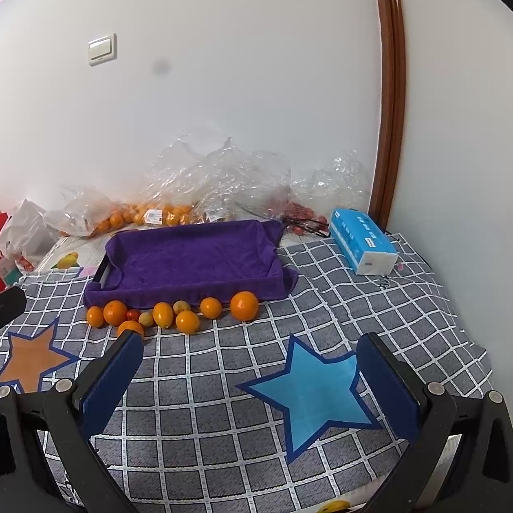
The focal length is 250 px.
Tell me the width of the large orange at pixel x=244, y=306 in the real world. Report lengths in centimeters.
4.0
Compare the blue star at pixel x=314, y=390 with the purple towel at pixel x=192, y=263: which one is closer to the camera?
blue star
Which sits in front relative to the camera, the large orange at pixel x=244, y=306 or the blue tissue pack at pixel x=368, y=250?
large orange
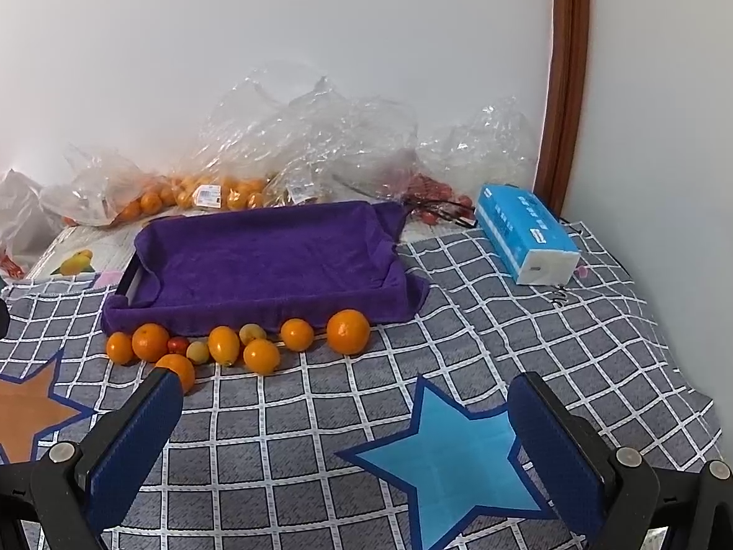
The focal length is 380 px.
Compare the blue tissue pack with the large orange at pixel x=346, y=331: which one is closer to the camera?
large orange
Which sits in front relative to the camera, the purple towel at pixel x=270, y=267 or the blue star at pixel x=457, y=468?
blue star
